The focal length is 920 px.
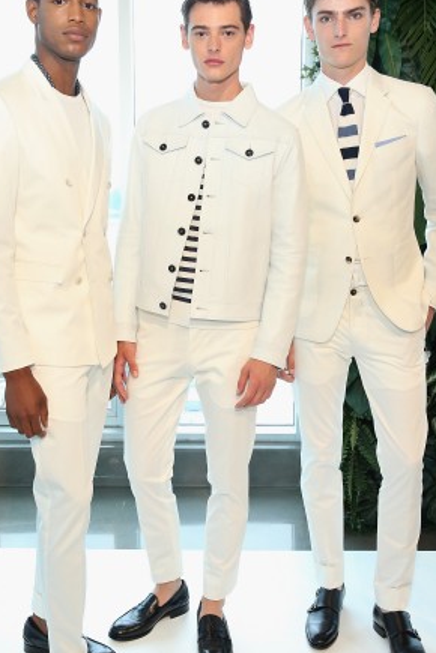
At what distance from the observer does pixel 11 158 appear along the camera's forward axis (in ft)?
6.60

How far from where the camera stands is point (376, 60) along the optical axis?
3.47m

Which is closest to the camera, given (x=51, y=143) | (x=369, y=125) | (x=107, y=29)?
(x=51, y=143)

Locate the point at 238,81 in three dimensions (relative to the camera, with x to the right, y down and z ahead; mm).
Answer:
(53, -641, 2423)

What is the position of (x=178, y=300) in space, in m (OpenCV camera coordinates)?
(-0.11, -0.07, 2.45)

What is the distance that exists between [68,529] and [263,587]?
104cm

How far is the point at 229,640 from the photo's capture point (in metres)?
2.57

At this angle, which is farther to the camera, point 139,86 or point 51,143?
point 139,86

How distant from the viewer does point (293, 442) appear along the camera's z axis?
4340 millimetres

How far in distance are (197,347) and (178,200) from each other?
39 cm

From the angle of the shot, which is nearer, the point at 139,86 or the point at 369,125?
the point at 369,125

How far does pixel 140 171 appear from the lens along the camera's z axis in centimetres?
249

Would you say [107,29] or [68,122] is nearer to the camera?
[68,122]

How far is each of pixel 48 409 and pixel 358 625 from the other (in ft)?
4.11

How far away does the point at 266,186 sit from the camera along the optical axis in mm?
2363

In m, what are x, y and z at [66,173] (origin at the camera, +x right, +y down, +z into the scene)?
(-0.35, -0.35, 2.11)

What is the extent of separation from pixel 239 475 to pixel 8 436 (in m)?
2.08

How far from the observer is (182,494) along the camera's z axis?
422 cm

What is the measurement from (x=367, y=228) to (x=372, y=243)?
43mm

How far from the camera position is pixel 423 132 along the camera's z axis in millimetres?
2485

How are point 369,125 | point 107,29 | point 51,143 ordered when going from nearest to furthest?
point 51,143 → point 369,125 → point 107,29

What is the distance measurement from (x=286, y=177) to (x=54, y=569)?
1127mm

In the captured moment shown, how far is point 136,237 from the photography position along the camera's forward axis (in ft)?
8.26
